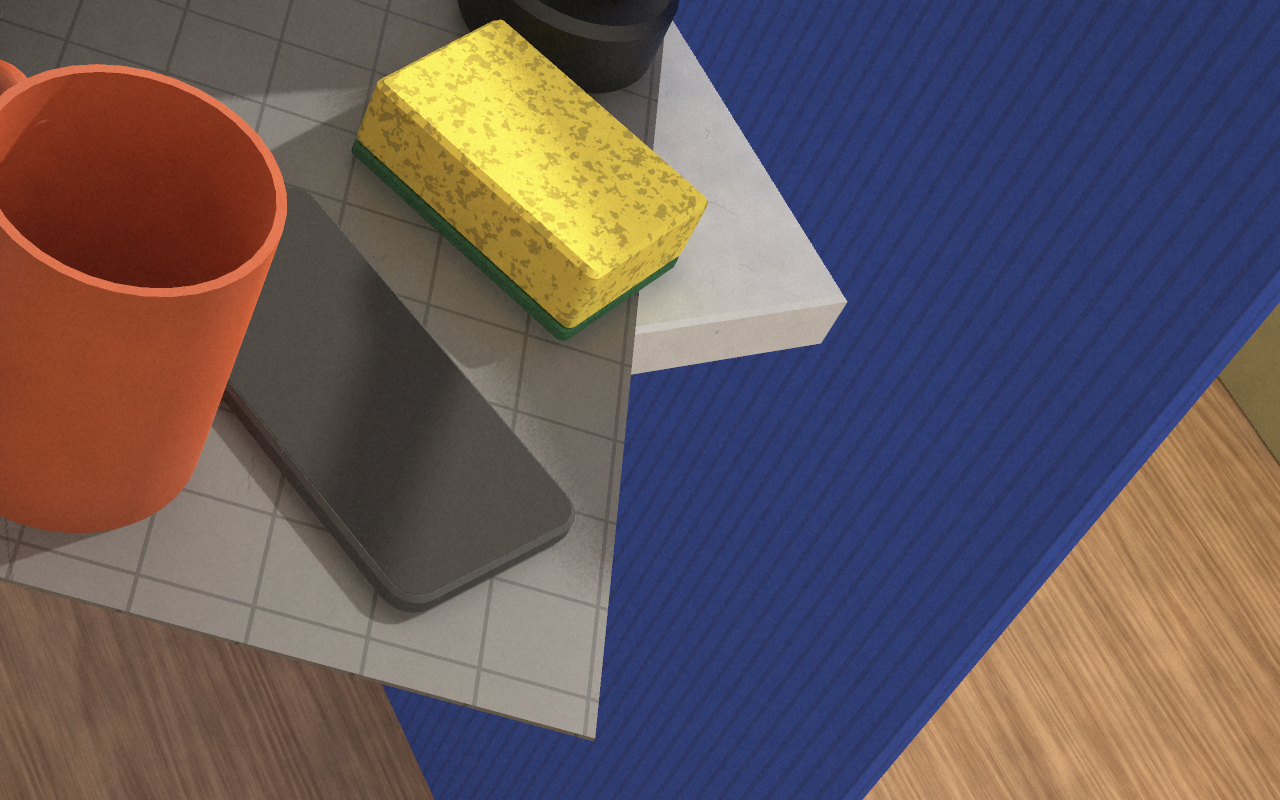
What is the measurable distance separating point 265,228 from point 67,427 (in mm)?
77

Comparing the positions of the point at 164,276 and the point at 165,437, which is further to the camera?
the point at 164,276

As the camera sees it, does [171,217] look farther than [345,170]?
No

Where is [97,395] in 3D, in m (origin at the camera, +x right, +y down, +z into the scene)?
(-0.147, -0.001, 0.648)

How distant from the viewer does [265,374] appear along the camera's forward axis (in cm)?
74.7

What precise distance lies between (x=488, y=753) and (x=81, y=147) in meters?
1.04

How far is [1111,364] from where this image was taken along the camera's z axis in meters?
1.10

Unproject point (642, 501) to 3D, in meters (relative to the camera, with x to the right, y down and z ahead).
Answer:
(0.002, 0.062, 1.460)

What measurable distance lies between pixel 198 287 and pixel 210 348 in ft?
0.10

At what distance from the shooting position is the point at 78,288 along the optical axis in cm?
61.7

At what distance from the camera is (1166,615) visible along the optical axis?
2.15 meters

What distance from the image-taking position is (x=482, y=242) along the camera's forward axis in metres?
0.81

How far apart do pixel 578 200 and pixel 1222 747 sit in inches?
55.99

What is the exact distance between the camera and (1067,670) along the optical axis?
2068 millimetres

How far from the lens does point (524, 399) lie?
0.79m

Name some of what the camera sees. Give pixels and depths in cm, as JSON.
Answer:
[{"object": "sponge", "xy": [528, 177], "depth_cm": 80.6}]

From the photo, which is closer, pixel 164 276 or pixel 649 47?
pixel 164 276

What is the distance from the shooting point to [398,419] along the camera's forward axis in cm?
75.5
